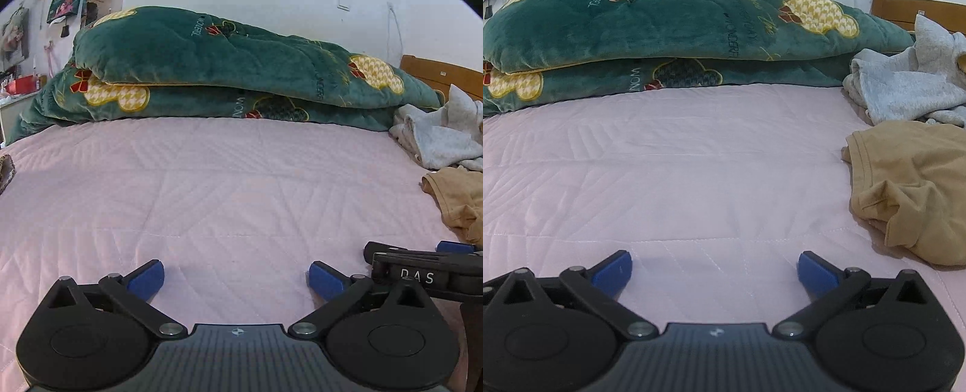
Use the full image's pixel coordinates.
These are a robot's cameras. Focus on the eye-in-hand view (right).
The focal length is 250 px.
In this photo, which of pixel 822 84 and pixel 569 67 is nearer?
pixel 569 67

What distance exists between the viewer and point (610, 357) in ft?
0.144

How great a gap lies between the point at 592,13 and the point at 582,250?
60.6cm

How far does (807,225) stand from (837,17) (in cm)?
66.7

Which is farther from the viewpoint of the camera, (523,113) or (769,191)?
(523,113)

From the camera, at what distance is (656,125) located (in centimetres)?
33.5

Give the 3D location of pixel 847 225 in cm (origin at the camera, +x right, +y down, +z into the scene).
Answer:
(9.2, 2.2, 17.5)

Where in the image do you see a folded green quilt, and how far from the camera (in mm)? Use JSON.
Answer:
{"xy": [667, 39], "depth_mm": 456}

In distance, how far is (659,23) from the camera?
44.8 centimetres

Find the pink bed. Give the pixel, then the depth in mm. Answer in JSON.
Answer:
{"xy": [667, 176], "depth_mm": 223}

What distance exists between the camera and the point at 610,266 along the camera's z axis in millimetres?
104

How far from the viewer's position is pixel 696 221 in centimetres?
17.6

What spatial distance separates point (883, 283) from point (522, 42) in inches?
27.68

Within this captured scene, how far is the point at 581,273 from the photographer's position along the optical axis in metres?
0.085

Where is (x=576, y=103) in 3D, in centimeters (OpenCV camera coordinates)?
(-32.0, -20.0, 46.0)

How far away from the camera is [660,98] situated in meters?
0.457

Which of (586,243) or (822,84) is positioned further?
(822,84)

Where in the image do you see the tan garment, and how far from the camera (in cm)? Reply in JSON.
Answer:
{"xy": [924, 190], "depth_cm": 13.4}

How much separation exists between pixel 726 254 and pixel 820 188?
0.111 metres

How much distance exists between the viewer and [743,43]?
500 mm
